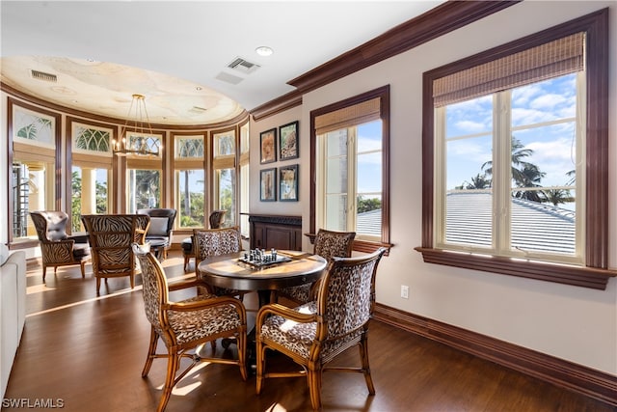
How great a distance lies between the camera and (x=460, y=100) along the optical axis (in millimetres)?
2562

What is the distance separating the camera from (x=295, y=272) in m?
2.14

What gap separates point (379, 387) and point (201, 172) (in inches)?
280

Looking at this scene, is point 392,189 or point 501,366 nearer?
point 501,366

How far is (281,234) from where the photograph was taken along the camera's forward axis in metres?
4.78

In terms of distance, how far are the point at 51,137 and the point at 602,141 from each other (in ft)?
27.8

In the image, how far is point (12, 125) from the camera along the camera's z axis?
17.8 ft

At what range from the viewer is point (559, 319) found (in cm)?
208

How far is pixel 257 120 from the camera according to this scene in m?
5.44

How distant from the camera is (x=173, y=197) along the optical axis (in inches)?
313

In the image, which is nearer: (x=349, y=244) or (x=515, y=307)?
(x=515, y=307)

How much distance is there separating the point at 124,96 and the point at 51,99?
65.8 inches

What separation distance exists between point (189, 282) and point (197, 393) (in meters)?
0.76

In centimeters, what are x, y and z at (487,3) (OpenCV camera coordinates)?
(139, -158, 234)

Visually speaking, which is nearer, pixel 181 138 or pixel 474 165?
pixel 474 165

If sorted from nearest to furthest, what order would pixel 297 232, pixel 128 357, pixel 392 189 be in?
pixel 128 357 → pixel 392 189 → pixel 297 232

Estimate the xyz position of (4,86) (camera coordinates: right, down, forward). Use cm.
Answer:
(-527, -207, 520)

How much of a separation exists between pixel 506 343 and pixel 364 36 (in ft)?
9.90

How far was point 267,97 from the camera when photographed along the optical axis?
15.8 feet

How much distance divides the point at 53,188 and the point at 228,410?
681 centimetres

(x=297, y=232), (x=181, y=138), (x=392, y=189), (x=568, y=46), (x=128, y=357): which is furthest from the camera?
(x=181, y=138)

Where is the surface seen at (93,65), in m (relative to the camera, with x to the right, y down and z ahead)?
(-3.10, -2.03, 4.32)

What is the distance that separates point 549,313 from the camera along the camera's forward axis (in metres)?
2.13
